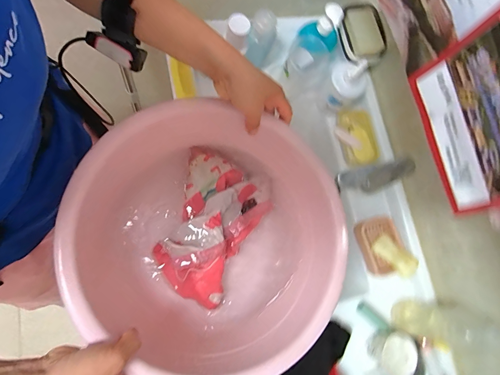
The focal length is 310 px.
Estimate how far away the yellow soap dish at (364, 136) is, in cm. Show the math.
Edge pixels: (351, 109), (364, 164)
Physical size ≈ 13.1 cm
Size in pixels = √((364 − 351)² + (164 − 109)²) = 57 px
Depth = focal length × physical size ÷ size in pixels = 310 × 13.1 ÷ 57 = 71.2 cm
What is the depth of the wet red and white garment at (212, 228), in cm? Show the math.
Edge pixels: (238, 168), (173, 289)
Physical size ≈ 22.4 cm
Size in pixels = √((238 − 173)² + (289 − 168)²) = 137 px
Depth = focal length × physical size ÷ size in pixels = 310 × 22.4 ÷ 137 = 50.7 cm
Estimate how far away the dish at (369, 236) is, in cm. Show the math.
Edge pixels: (370, 217), (391, 273)
Physical size ≈ 13.1 cm
Size in pixels = √((391 − 370)² + (273 − 217)²) = 60 px
Depth = focal length × physical size ÷ size in pixels = 310 × 13.1 ÷ 60 = 67.7 cm
